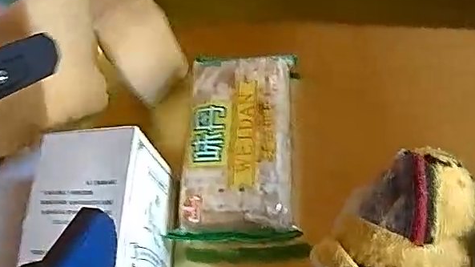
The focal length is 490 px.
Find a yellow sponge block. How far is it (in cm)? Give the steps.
Position in the image: (136, 42)
Edge pixels: (104, 55), (169, 23)
Apparent size = √((169 - 104)² + (55 - 23)²) = 72 px
True size ≈ 3.7 cm
Depth = focal length × true size / apparent size = 490 × 3.7 / 72 = 25.2 cm
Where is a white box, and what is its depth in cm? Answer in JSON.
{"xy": [139, 248], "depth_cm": 18.1}
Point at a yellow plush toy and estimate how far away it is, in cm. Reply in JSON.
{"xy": [408, 259], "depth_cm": 15.0}
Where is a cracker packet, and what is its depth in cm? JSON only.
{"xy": [240, 147], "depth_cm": 22.5}
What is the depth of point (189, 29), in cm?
31.7
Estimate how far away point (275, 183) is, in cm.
21.3
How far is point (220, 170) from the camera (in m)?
0.218
